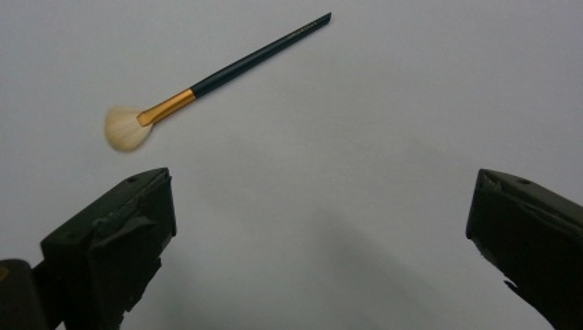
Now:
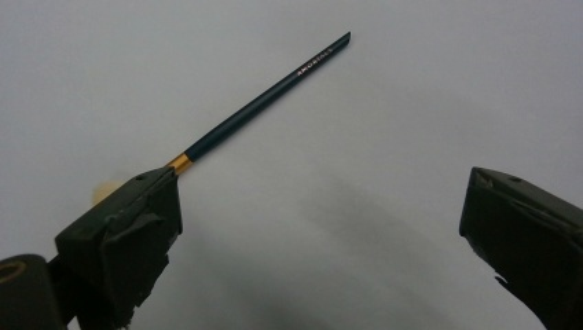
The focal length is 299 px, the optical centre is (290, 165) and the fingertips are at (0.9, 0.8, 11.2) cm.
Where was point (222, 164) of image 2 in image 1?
[219, 103]
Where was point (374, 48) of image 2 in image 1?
[350, 26]
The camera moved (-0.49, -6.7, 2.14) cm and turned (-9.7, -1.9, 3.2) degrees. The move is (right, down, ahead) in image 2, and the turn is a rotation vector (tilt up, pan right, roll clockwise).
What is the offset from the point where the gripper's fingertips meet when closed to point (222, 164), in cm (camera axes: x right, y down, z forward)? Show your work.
Same point in image 1: (219, 103)
Lens distortion: small
Corrected for the turn = (219, 103) rotated by (9.7, 1.9, -3.2) degrees = (221, 53)
Disparity in y = 53 - 164 = -111 px
Pixels from centre = 53 - 165 = -112 px
Depth = (focal length * move down - pixels from centre * move ahead) / disparity = (299 * (-6.7) - (-112) * 2.14) / (-111) = (-2003.3 - (-239.68)) / (-111) = -1763.62 / (-111) = 15.9 cm
Right of the camera = (x - centre x) * depth / focal length = (222 - 290) * 15.9 / 299 = -3.6 cm
Down from the camera = (y - centre y) * depth / focal length = (164 - 165) * 15.9 / 299 = -0.1 cm
From the fingertips = (right, down, depth) - fingertips = (-3.6, -0.1, 15.9) - (0.9, 0.8, 11.2) = (-4.5, -0.9, 4.7) cm
Between the fingers? no
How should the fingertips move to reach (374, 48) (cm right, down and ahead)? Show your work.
Same point in image 1: (350, 26)
Lens distortion: small
Corrected for the turn = (350, 26) rotated by (9.7, 1.9, -3.2) degrees = (357, -47)
Disparity in y = -47 - 48 = -95 px
Pixels from centre = -47 - 165 = -212 px
Depth = (focal length * move down - pixels from centre * move ahead) / disparity = (299 * (-6.7) - (-212) * 2.14) / (-95) = (-2003.3 - (-453.68)) / (-95) = -1549.62 / (-95) = 16.3 cm
Right of the camera = (x - centre x) * depth / focal length = (374 - 290) * 16.3 / 299 = 4.6 cm
Down from the camera = (y - centre y) * depth / focal length = (48 - 165) * 16.3 / 299 = -6.4 cm
From the fingertips = (right, down, depth) - fingertips = (4.6, -6.4, 16.3) - (0.9, 0.8, 11.2) = (3.7, -7.2, 5.1) cm
Between the fingers? no
